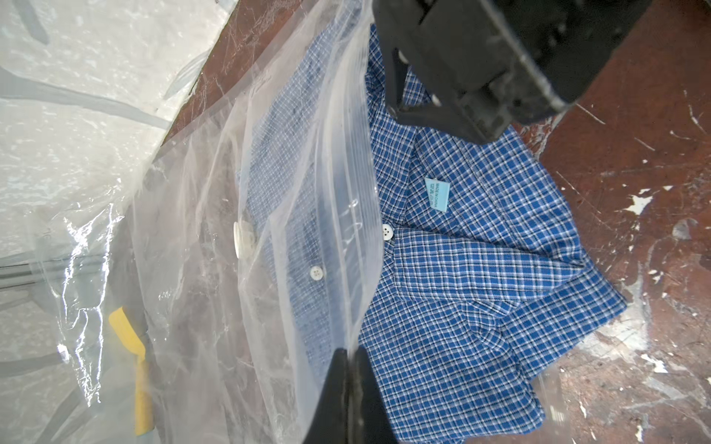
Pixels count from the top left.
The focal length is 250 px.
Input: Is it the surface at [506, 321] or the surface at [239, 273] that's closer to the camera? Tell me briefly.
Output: The surface at [506, 321] is nearer the lens.
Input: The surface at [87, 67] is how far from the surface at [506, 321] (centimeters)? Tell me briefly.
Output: Best guess: 50.3 centimetres.
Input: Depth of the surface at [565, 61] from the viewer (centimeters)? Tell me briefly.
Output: 6.3 centimetres or so.
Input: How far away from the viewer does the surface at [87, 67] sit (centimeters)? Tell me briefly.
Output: About 29.8 centimetres.
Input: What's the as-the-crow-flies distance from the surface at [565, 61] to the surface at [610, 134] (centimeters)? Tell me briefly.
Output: Roughly 13.8 centimetres.
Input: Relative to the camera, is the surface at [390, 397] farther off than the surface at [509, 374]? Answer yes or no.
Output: Yes
